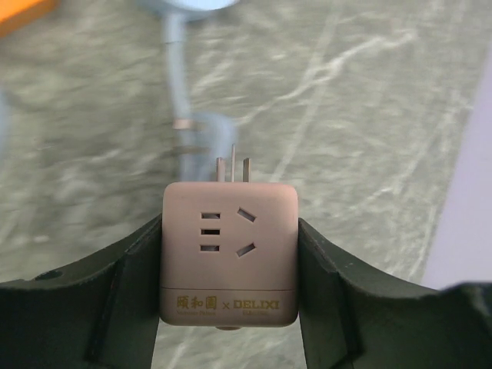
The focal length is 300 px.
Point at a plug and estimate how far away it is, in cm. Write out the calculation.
Location: (229, 260)
Endpoints: (229, 181), (229, 327)
Size in pixels = 327 - 181 = 146 px
Actual size ≈ 5.6 cm
Depth = focal length × actual size / size in pixels = 300 × 5.6 / 146 = 11.5 cm
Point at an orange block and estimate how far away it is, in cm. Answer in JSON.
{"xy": [18, 13], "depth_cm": 13.2}
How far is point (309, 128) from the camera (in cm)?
29.1
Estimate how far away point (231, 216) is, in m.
0.118
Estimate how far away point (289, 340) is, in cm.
34.8
